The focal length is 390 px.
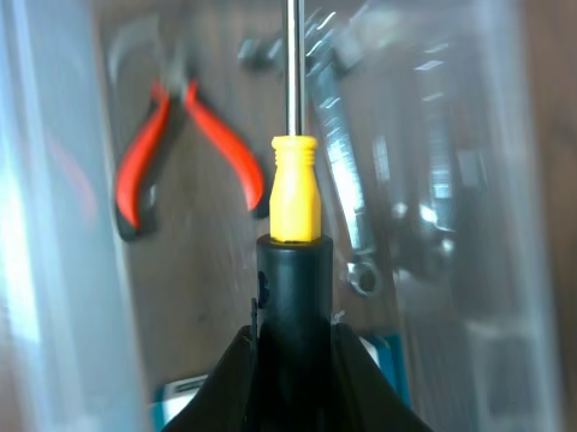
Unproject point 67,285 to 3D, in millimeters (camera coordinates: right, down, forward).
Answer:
(-117, 37, 207)

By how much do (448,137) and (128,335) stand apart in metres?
0.234

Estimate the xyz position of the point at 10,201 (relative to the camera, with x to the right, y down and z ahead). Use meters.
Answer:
(-0.143, -0.008, 0.200)

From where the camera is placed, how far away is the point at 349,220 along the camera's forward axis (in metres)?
0.243

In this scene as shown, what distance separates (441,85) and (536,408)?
0.782ft

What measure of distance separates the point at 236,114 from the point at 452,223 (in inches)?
6.25

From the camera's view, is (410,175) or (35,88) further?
(410,175)

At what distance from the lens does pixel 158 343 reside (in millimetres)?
217

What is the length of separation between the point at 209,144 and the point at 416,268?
6.00 inches

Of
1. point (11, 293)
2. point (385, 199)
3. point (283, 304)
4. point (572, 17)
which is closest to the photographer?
point (283, 304)

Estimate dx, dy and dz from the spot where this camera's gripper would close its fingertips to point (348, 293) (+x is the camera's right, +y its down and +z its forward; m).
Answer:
(0.037, 0.014, 0.147)

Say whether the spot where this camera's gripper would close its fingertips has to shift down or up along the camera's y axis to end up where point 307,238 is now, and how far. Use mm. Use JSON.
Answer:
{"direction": "up", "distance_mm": 30}

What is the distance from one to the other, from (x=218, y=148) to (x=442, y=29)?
17.1 cm

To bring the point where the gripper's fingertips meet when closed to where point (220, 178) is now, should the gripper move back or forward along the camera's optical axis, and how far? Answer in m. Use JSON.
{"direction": "forward", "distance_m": 0.130}

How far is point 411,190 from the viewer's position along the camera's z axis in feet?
0.834

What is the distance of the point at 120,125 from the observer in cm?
21.3

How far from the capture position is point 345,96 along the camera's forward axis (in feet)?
0.796

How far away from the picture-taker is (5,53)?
20.0 centimetres

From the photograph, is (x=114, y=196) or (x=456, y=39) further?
(x=456, y=39)

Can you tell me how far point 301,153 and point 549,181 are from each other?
0.886 feet

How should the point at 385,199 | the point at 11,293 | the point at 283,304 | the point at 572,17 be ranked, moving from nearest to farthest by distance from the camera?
the point at 283,304 < the point at 11,293 < the point at 385,199 < the point at 572,17

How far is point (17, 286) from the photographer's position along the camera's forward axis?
20.1 cm

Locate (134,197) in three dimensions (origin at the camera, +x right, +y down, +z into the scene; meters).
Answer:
(-0.084, -0.010, 0.212)

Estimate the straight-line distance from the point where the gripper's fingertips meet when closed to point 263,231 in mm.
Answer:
139

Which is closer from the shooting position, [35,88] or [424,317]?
[35,88]

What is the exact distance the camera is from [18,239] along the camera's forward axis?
20.1cm

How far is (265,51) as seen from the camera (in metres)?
0.231
